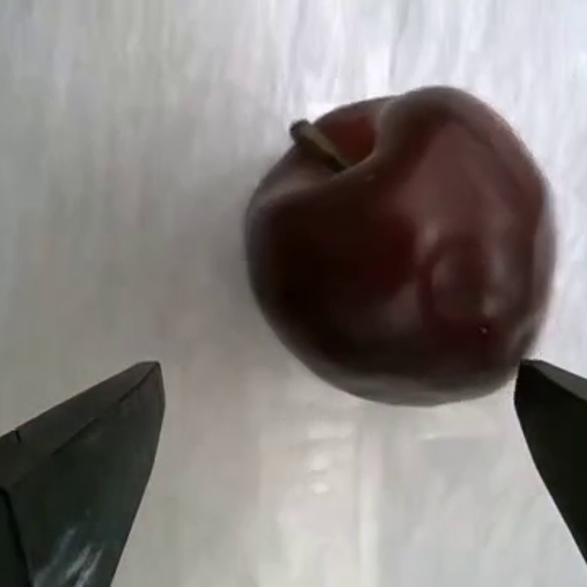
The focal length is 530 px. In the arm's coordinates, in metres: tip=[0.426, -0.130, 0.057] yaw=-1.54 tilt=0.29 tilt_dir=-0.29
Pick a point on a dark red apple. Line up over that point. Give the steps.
Dark red apple: pixel (400, 217)
Where the gripper would land: (307, 340)
Gap right in the image ≈ 0.011 m
Gap up in the image ≈ 0.035 m
Image right, in the arm's axes = (cos(yaw), sin(yaw)) = (cos(-1.54), sin(-1.54)) = (0.031, -1.000)
Image up, in the arm's axes = (-sin(yaw), cos(yaw)) = (1.000, 0.031)
Move = gap right × image right + gap up × image up = 0.011 × (0.031, -1.000) + 0.035 × (1.000, 0.031) = (0.035, -0.010) m
New position = tip + move = (0.426, -0.130) + (0.035, -0.010) = (0.461, -0.140) m
Length of the move = √(0.035² + (-0.010)²) = 0.036 m
Lined up before the move (within 0.02 m)? 0.036 ≥ 0.02, so no
